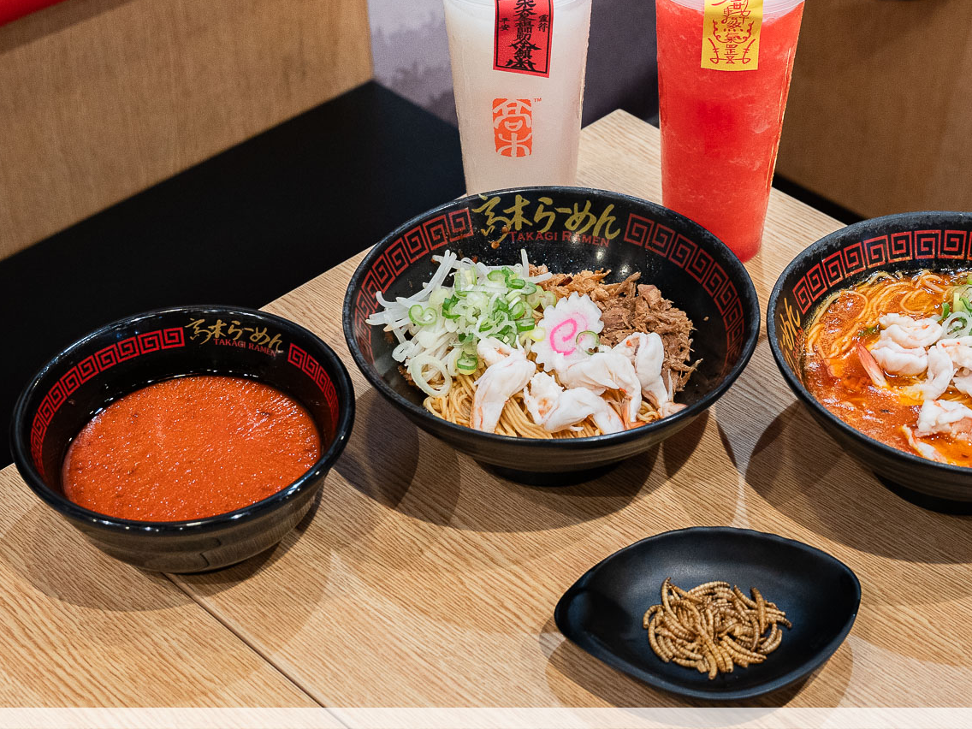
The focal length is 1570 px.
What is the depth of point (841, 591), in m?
0.728
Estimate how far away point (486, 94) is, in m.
0.924
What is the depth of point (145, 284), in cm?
106.6
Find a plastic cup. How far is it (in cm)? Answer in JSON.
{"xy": [727, 61], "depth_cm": 85.6}
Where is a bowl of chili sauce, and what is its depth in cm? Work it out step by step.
Pixel: (186, 434)
Endpoints: (14, 457), (352, 408)
Span in the image = sqrt((352 - 14)^2 + (457 - 408)^2) = 342 px
Actual span: about 16.3 cm
Depth = focal length * actual span / span in the image = 1570 * 16.3 / 342 = 74.8 cm
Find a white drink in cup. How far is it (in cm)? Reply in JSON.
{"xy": [517, 38], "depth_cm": 89.1}
